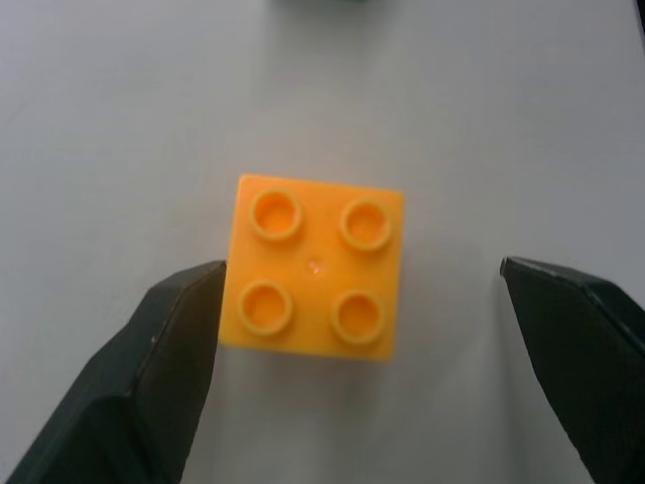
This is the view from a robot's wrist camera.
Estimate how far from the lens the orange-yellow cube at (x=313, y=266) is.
It's roughly 8.0 cm from the lens.
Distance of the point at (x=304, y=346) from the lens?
It's 7.7 cm away.
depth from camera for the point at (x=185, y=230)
I'd say 10.8 cm.
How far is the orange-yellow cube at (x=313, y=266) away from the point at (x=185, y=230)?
Estimated: 4.6 cm.
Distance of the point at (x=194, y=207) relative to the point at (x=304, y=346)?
My estimate is 5.4 cm.
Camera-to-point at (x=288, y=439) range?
10.1 cm from the camera.
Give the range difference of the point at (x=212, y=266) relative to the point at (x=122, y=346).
by 3.2 cm
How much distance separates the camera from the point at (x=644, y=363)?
Its depth is about 5.9 cm.
